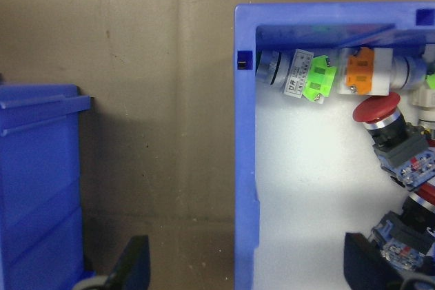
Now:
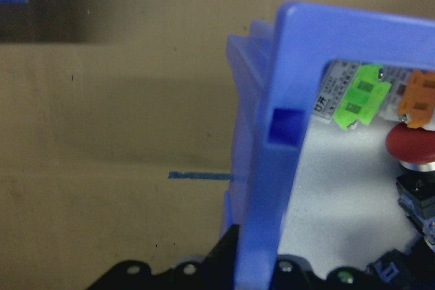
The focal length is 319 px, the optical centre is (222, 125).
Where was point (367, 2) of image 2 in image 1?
out of view
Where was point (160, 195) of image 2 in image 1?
out of view
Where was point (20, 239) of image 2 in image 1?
out of view
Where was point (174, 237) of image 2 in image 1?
out of view
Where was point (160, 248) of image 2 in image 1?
out of view
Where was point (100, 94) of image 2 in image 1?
out of view
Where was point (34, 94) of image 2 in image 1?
out of view
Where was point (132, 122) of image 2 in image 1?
out of view
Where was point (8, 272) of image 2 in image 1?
out of view
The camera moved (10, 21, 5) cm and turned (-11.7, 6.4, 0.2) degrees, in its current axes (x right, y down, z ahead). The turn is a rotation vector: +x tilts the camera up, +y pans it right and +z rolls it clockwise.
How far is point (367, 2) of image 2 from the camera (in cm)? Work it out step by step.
In image 1: out of view, so can't triangulate
Estimated depth ≈ 32.9 cm
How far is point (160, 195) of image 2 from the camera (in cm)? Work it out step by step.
In image 1: out of view, so can't triangulate
Estimated depth ≈ 39.6 cm
